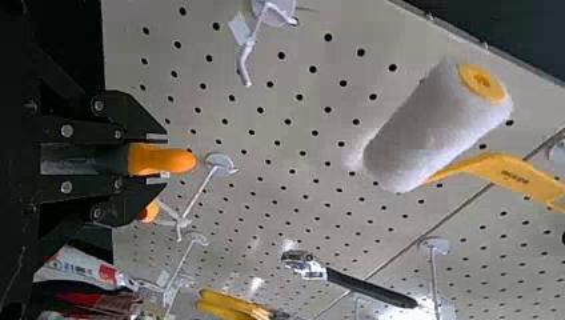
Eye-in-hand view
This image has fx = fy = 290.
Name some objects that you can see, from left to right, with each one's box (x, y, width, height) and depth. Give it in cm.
1. white pegboard hook: [176, 153, 64, 90]; 32.8 cm
2. white paint roller: [364, 59, 149, 133]; 13.2 cm
3. white pegboard hook: [420, 237, 29, 83]; 35.6 cm

